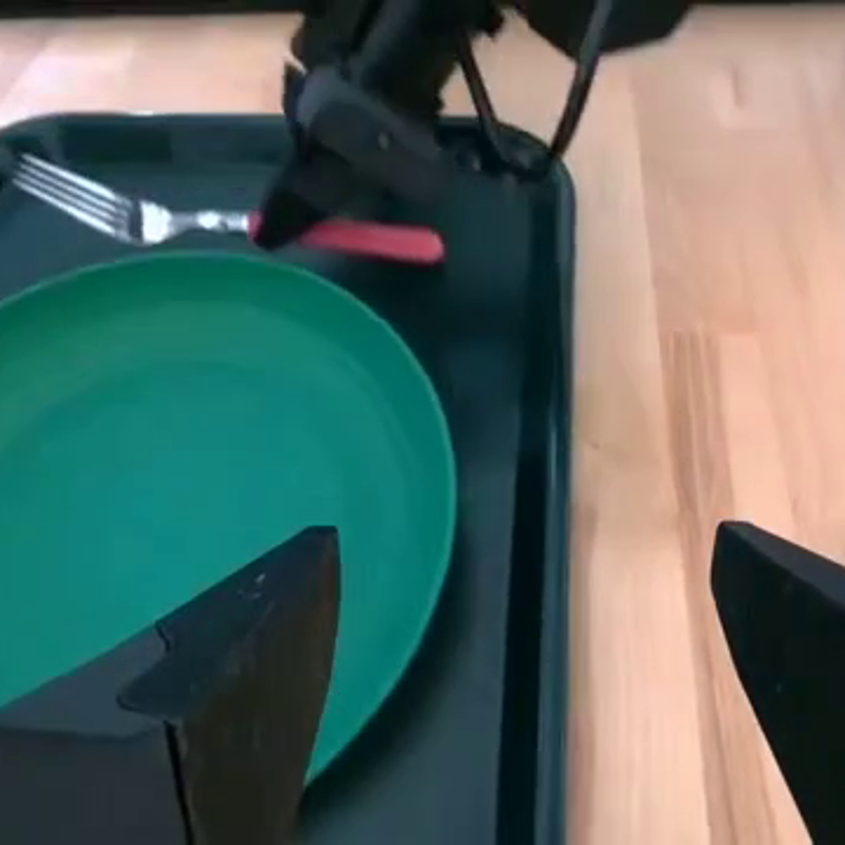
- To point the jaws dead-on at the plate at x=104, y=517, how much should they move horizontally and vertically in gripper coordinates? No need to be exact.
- It's 16cm left and 9cm down.
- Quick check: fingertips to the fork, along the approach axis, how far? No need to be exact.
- About 33cm along the axis.
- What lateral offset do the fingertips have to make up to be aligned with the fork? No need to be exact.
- Just about 15cm left.
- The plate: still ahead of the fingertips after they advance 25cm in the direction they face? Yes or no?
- No.
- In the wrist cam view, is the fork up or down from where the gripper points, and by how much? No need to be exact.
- It's 2cm up.
